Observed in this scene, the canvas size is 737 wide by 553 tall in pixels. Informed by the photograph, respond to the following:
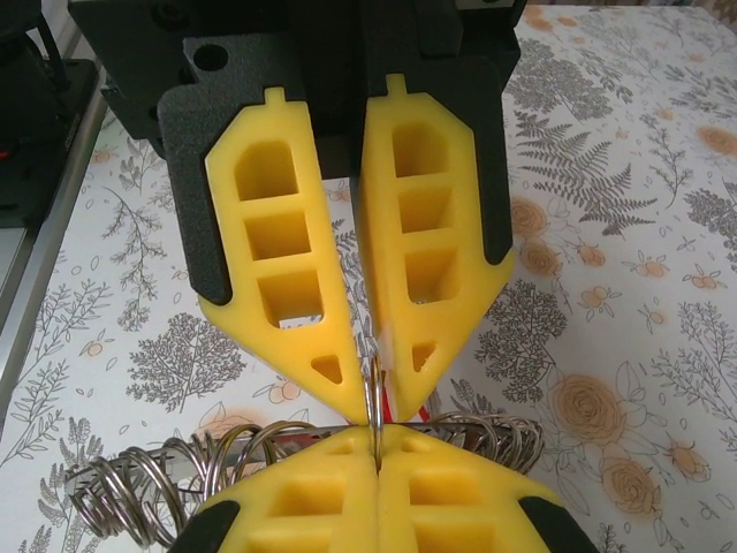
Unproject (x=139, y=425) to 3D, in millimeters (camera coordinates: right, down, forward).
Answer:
(-119, 77, 229)

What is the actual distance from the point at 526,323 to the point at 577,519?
0.110 metres

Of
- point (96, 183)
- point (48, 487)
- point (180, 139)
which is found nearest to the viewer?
point (180, 139)

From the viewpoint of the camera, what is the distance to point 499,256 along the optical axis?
91mm

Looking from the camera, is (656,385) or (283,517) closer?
(283,517)

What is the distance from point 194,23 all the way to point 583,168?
36.0 centimetres

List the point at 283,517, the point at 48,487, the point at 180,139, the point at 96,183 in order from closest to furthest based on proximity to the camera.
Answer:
the point at 283,517
the point at 180,139
the point at 48,487
the point at 96,183

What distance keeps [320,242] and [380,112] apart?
28 mm

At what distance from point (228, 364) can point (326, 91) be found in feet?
0.618

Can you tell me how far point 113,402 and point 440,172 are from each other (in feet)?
0.740

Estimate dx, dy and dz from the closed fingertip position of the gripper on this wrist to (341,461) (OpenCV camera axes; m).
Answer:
(-0.006, -0.005, -0.020)

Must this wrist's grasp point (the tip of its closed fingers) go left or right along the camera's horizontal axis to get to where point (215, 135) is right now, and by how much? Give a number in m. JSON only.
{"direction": "left", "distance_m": 0.030}

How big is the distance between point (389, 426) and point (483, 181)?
0.052 metres

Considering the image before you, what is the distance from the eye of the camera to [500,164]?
0.297 ft

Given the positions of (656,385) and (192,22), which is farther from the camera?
(656,385)

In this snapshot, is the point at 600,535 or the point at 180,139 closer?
the point at 180,139

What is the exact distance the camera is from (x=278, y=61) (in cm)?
8.6

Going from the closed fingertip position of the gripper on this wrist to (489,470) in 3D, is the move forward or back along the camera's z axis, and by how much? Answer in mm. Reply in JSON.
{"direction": "back", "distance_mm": 23}

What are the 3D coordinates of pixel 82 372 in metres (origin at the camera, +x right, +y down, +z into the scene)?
(-0.159, 0.053, 0.244)

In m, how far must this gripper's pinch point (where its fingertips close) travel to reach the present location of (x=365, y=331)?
0.178

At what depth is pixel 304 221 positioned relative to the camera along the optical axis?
87 mm

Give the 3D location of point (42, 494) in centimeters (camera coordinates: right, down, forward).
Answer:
(-15.4, 10.2, 20.8)

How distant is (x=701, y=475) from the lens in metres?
0.233

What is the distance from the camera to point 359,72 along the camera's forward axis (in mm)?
92

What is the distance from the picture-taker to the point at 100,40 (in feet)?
0.291

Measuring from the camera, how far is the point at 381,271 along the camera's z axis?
9.0 cm

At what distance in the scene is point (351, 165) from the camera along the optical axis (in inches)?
4.90
